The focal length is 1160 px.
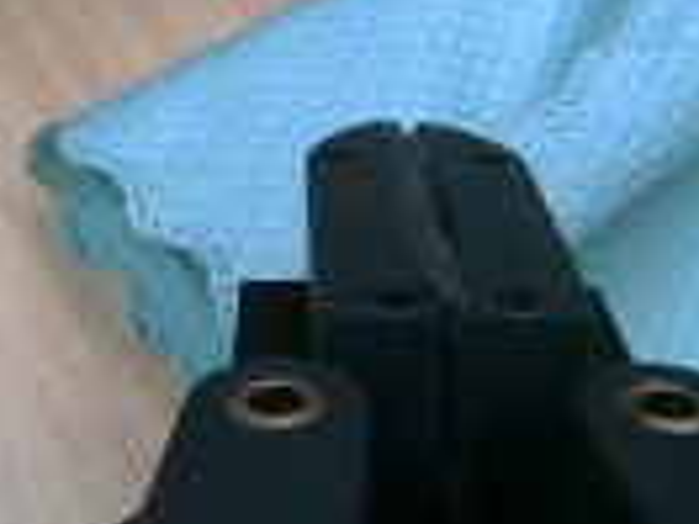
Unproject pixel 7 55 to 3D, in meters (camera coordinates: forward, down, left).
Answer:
(0.157, -0.029, 0.047)

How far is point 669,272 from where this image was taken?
131 mm

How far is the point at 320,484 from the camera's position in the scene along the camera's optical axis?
65 millimetres

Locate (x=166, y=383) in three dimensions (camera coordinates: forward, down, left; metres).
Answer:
(0.124, 0.013, 0.020)

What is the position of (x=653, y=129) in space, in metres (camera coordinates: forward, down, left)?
(0.123, -0.014, -0.032)

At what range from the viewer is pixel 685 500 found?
6.5cm

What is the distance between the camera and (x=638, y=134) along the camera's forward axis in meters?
0.122

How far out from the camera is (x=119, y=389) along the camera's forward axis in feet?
0.421

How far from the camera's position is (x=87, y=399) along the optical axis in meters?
0.130

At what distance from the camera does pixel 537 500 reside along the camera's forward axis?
0.260 ft

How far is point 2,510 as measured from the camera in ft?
0.408

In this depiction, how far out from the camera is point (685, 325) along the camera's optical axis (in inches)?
4.95
